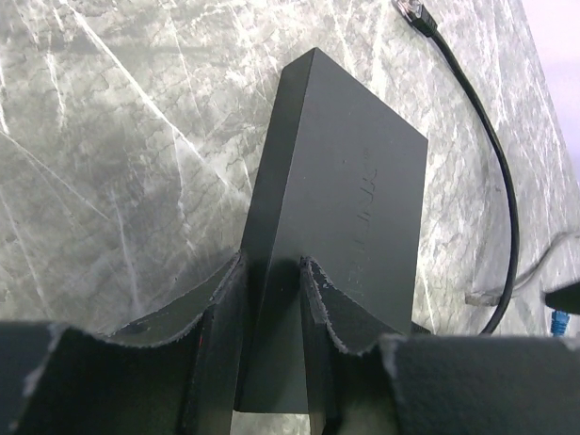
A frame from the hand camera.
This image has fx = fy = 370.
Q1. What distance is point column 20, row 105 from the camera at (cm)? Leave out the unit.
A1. 11.7

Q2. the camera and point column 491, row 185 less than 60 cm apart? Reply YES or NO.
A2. YES

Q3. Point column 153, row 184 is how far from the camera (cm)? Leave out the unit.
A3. 14.2

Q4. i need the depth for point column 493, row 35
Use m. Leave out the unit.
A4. 0.390

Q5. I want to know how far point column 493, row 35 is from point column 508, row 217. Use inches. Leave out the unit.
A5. 7.7

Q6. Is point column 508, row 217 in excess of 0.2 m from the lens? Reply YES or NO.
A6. YES

